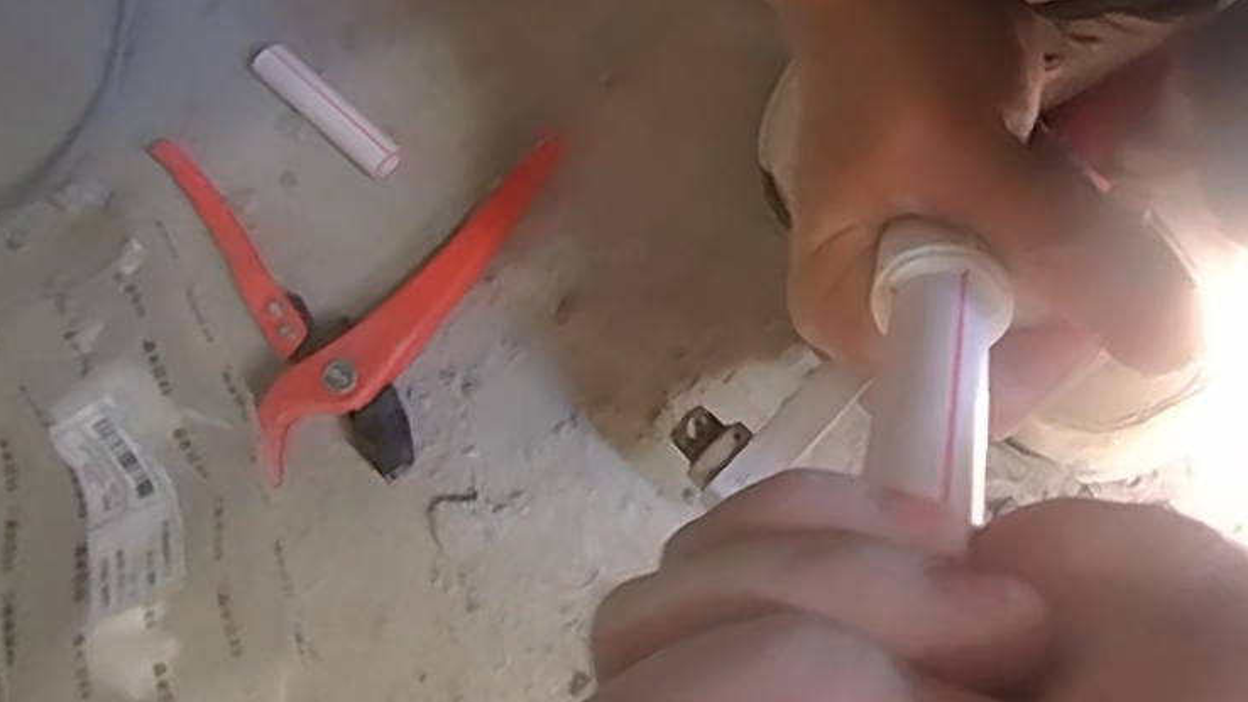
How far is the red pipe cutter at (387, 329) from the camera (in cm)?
51.0
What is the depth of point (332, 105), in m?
0.520
